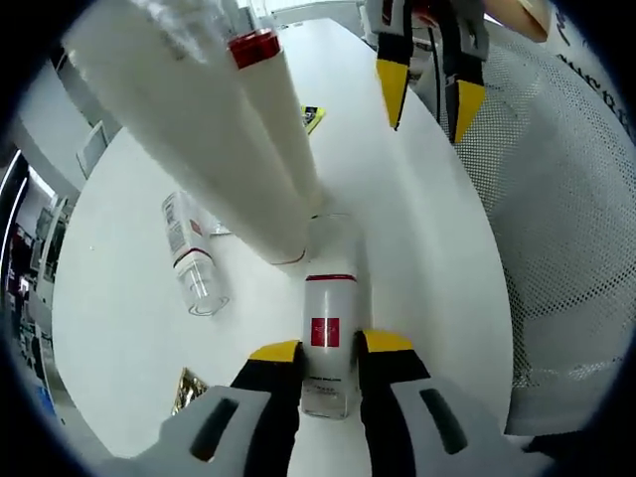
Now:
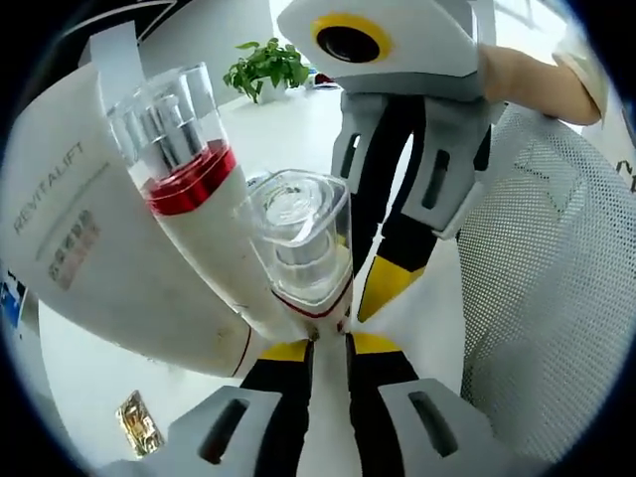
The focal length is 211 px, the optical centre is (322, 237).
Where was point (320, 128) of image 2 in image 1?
hidden
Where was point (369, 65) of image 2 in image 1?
out of view
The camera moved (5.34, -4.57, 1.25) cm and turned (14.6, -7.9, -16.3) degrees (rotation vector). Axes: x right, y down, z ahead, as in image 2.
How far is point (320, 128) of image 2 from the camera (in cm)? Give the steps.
Same point in image 1: hidden, so can't triangulate
Depth by eye ≈ 42.3 cm
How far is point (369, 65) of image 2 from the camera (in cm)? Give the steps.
Same point in image 1: out of view, so can't triangulate
Depth by eye ≈ 6.1 cm
